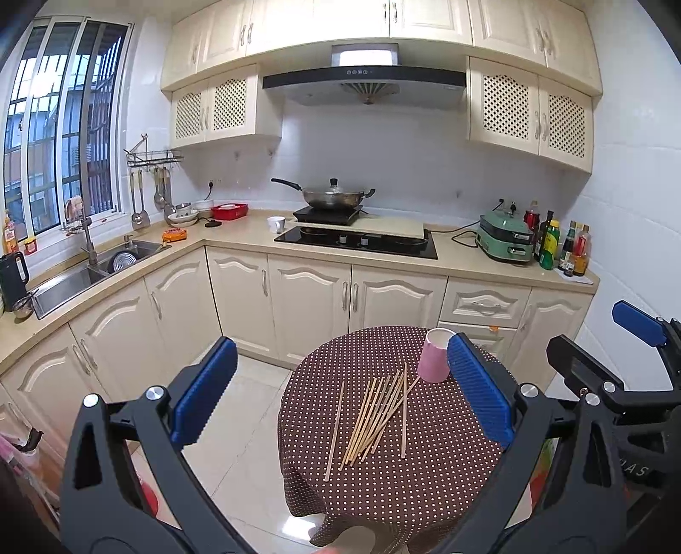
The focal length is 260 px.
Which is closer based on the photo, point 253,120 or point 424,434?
point 424,434

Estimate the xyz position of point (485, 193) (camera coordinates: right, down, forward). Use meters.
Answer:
(0.844, -0.418, 1.340)

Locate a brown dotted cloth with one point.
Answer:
(409, 486)

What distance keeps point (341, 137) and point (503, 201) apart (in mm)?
1043

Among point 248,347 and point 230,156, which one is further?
point 230,156

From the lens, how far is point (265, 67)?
1.144 metres

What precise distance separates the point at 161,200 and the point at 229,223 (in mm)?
558

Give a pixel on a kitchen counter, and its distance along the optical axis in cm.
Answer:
(238, 241), 121.9 cm

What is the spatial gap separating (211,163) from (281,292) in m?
1.231

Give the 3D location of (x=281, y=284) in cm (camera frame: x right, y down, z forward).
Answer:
(-28.6, 9.7, 122.4)

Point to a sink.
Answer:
(85,273)

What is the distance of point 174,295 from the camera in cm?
107.2

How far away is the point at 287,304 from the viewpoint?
4.136 feet

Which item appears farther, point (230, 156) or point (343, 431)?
point (230, 156)

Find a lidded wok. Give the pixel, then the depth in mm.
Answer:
[332, 196], 1229 mm

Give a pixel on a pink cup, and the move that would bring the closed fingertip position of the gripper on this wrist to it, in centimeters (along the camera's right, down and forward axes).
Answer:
[434, 356], offset (20.2, 16.6, 39.4)

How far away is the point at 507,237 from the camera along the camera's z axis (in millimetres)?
998

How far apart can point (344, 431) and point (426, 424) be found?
0.541 feet

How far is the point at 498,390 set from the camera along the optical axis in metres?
0.075

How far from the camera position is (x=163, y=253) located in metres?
1.029

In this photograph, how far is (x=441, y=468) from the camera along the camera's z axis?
33.5 cm

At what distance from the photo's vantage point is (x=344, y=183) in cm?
154.6

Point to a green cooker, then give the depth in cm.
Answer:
[507,239], 100.3 cm
